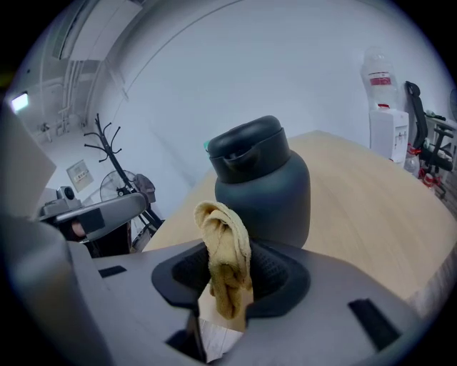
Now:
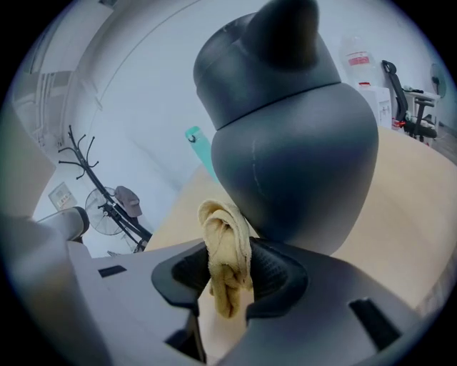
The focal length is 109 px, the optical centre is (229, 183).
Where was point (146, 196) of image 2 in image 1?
[161, 185]
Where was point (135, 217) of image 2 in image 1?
[149, 203]
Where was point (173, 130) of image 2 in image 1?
[194, 130]
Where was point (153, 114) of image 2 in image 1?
[177, 113]
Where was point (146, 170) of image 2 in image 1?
[164, 162]
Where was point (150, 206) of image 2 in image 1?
[163, 196]
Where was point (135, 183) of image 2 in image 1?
[153, 172]
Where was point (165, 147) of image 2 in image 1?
[185, 145]
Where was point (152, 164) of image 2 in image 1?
[171, 158]
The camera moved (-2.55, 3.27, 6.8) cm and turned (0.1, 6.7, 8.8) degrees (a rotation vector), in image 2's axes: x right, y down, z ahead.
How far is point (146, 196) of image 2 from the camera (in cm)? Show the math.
In image 1: (161, 185)
Lens distortion: too large to triangulate
Depth by eye ≈ 133.7 cm
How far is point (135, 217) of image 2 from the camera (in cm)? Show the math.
In image 1: (149, 203)
Lens distortion: too large to triangulate
Depth by eye ≈ 73.3 cm
